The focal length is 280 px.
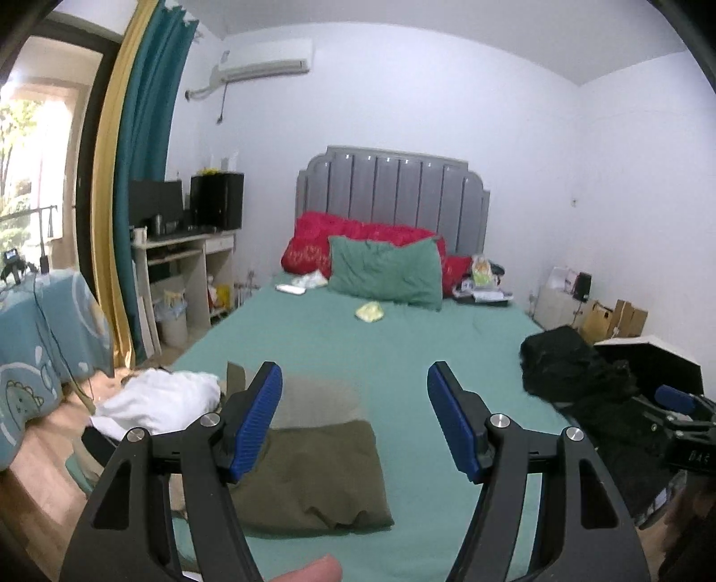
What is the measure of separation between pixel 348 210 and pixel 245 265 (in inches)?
36.71

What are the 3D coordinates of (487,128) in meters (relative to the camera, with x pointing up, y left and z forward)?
(1.268, -1.021, 1.658)

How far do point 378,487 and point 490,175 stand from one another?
6.920 feet

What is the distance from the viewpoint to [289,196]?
192.6cm

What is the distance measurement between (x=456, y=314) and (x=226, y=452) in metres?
1.331

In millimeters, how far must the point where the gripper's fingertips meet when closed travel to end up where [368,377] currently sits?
664

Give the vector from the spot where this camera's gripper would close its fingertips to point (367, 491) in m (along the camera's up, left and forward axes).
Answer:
(-0.301, -0.023, 0.251)

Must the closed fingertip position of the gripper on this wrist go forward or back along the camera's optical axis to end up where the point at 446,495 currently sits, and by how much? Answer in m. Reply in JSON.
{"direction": "forward", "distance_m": 0.256}

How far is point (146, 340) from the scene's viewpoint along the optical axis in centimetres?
131.8

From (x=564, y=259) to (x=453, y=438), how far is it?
2609mm

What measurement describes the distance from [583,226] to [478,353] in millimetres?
2027

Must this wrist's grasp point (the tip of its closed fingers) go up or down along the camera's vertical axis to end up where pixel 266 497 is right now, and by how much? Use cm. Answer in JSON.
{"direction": "down", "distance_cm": 27.9}

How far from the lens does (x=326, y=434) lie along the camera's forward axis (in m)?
0.491

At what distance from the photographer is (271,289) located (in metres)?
1.415

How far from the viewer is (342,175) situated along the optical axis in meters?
1.842

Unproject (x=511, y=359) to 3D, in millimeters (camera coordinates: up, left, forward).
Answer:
(-238, -575, 873)

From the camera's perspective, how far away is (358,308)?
4.133 feet

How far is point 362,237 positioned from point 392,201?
1.483ft

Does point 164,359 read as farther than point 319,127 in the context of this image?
No

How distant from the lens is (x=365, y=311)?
116.7 cm

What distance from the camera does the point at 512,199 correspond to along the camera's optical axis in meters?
1.824

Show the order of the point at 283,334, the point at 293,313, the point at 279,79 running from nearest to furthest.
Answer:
the point at 283,334, the point at 293,313, the point at 279,79

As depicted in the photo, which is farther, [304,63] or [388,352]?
[304,63]

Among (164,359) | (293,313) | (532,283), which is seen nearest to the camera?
(293,313)

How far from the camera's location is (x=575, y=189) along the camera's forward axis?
171.1 cm

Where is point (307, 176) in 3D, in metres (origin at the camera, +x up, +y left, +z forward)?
(0.855, 0.339, 1.855)

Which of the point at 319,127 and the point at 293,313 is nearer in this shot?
the point at 293,313
